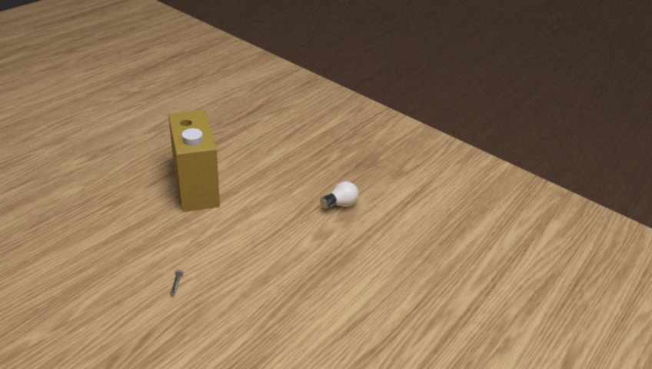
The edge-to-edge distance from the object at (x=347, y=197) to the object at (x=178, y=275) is 14.3 centimetres.
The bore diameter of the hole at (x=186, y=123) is 1.1 centimetres.
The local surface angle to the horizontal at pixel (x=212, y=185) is 90 deg.
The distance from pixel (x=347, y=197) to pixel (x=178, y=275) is 17.0 centimetres.
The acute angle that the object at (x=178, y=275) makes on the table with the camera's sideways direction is 88 deg.
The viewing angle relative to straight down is 52 deg.
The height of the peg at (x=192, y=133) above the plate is 0.7 centimetres.
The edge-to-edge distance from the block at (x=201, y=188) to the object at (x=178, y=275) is 7.7 centimetres.
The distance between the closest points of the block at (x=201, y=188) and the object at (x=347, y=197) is 9.3 centimetres.
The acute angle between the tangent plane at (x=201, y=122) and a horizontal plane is 0 deg.
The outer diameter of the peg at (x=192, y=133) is 1.7 centimetres.
